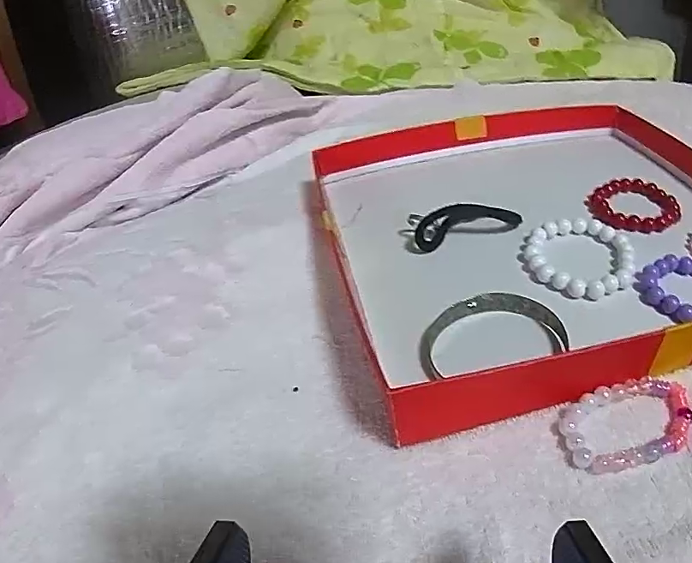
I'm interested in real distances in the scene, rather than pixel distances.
the spot at pixel 233,315 distance from the spot at pixel 38,480:
142 millimeters.
the spot at pixel 233,315 range from camera:
297 millimeters.
greater camera distance (the spot at pixel 148,236, the spot at pixel 38,480):
The spot at pixel 148,236.
proximity winner the spot at pixel 442,421 vs the spot at pixel 223,322:
The spot at pixel 442,421.
